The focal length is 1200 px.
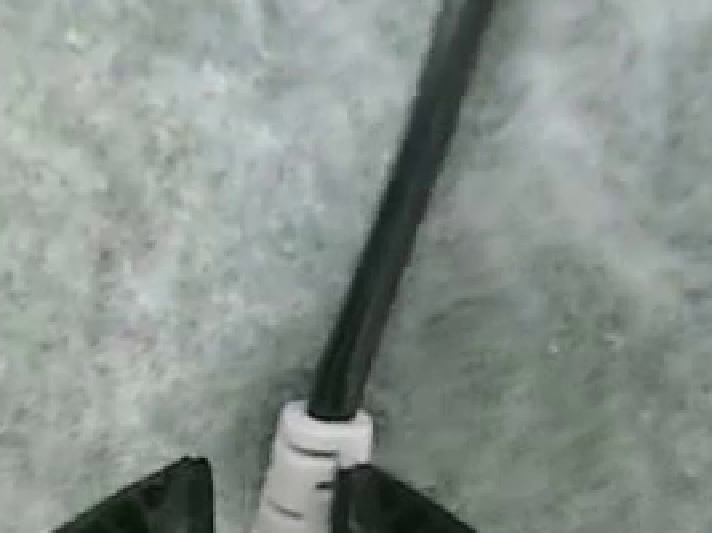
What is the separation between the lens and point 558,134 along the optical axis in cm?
10.8

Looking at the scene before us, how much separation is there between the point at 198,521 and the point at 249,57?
4.4cm

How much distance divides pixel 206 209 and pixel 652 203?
4.1 cm

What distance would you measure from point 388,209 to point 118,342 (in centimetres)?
3.0

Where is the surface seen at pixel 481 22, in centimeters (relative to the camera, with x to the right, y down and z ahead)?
(1.1, -2.1, 10.3)

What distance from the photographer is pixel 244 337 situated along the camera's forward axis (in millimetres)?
118

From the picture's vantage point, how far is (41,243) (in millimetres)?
113

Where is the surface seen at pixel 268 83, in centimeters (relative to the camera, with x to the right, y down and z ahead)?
(-0.8, -1.6, 10.6)

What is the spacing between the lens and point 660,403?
121 millimetres

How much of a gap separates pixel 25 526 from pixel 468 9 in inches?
2.86

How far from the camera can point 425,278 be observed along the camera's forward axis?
115 mm

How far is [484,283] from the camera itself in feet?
0.377

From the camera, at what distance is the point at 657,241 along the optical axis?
11.3cm

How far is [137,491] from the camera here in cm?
11.5

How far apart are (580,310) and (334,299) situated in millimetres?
24

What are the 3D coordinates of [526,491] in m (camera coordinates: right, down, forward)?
(0.018, 0.024, 0.126)

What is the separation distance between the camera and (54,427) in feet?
0.404

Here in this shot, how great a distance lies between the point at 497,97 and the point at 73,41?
0.122 ft
